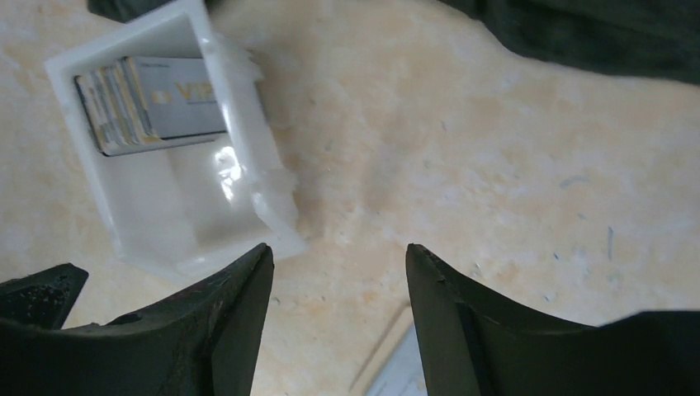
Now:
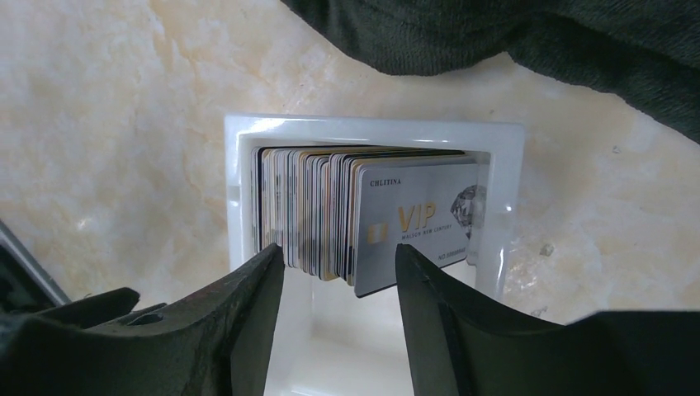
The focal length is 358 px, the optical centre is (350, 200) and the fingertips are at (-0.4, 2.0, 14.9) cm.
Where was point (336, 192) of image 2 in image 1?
[126, 80]
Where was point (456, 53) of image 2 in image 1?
out of view
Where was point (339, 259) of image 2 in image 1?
[143, 122]
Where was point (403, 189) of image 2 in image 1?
[173, 71]
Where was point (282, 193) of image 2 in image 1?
[97, 98]
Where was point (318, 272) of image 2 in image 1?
[136, 138]
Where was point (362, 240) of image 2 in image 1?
[149, 102]
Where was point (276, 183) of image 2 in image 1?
[91, 93]
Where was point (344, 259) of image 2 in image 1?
[145, 120]
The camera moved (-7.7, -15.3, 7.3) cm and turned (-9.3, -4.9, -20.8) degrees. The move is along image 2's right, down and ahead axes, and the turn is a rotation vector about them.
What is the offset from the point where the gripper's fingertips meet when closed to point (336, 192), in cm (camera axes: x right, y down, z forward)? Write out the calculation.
Same point in image 1: (126, 80)
Lens distortion: small
Corrected for the turn = (126, 80) rotated by (9.3, 4.9, 20.8) degrees = (218, -53)
Disparity in y = -53 - 192 = -245 px
Pixels from centre = -53 - 200 = -253 px
Depth = (focal length * move down - pixels from centre * move ahead) / disparity = (358 * (-15.3) - (-253) * 7.3) / (-245) = (-5477.4 - (-1846.9)) / (-245) = -3630.5 / (-245) = 14.8 cm
Right of the camera = (x - centre x) * depth / focal length = (336 - 350) * 14.8 / 358 = -0.6 cm
Down from the camera = (y - centre y) * depth / focal length = (192 - 200) * 14.8 / 358 = -0.3 cm
Offset = (right, down, depth) - fingertips = (-0.6, -0.3, 14.8) - (-0.4, 2.0, 14.9) = (-0.2, -2.3, -0.1) cm
Between the fingers? no
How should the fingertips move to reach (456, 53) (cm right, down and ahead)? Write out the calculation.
Same point in image 1: out of view, so can't triangulate
Estimated depth: about 15.4 cm
Right of the camera = (x - centre x) * depth / focal length = (456 - 350) * 15.4 / 358 = 4.6 cm
Down from the camera = (y - centre y) * depth / focal length = (53 - 200) * 15.4 / 358 = -6.3 cm
Offset = (right, down, depth) - fingertips = (4.6, -6.3, 15.4) - (-0.4, 2.0, 14.9) = (5.0, -8.3, 0.5) cm
Between the fingers? no
